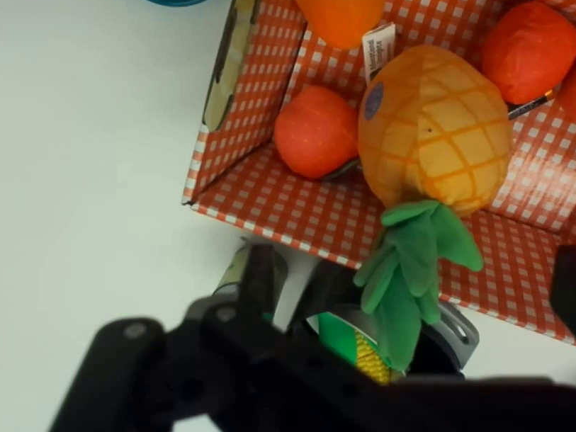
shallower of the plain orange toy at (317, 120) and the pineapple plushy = pineapple plushy
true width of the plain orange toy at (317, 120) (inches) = 2.0
